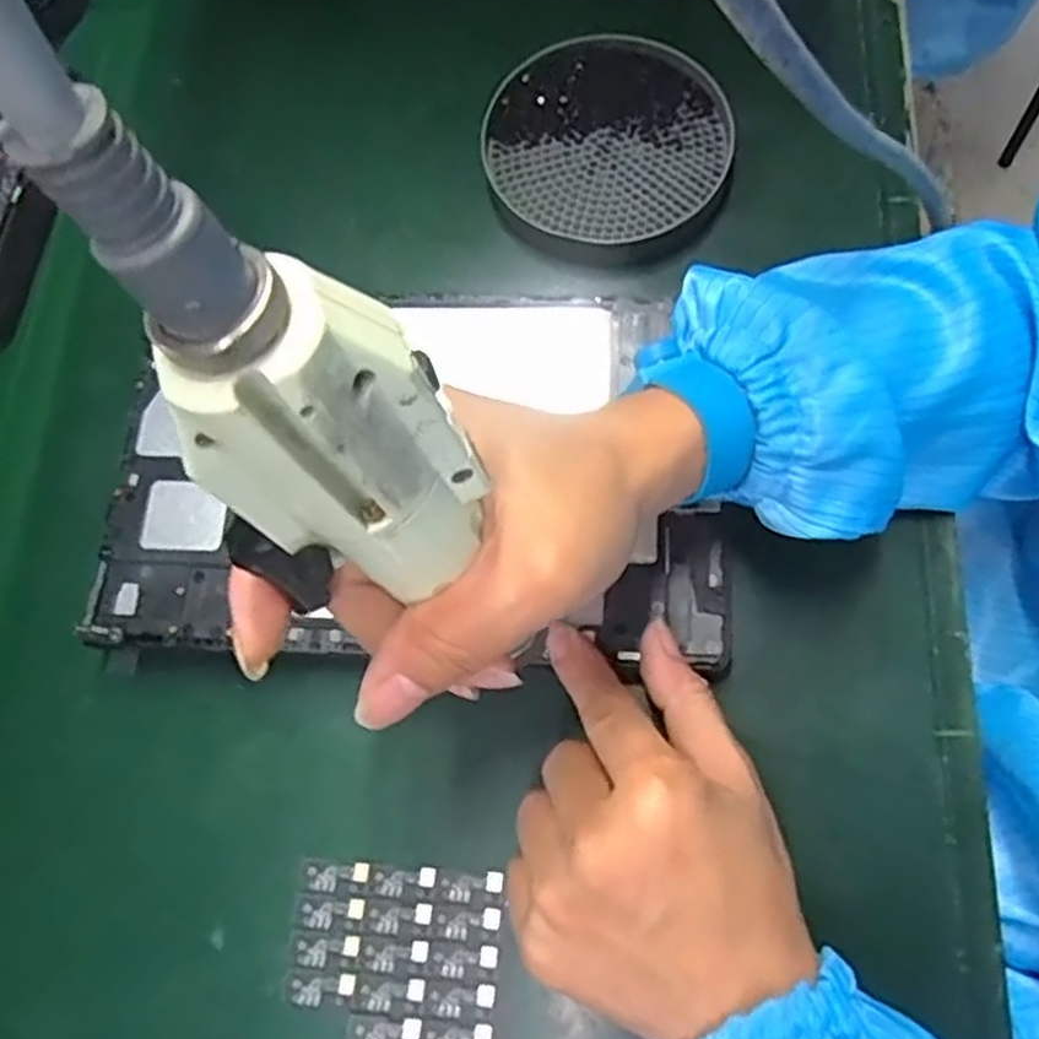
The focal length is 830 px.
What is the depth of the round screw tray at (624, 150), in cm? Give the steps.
Edge pixels: (479, 150), (737, 150)
Actual span ≈ 12.1 cm
Apparent span = 737 − 479 = 258 px
Depth = focal length × actual span ÷ apparent span = 830 × 12.1 ÷ 258 = 38.9 cm
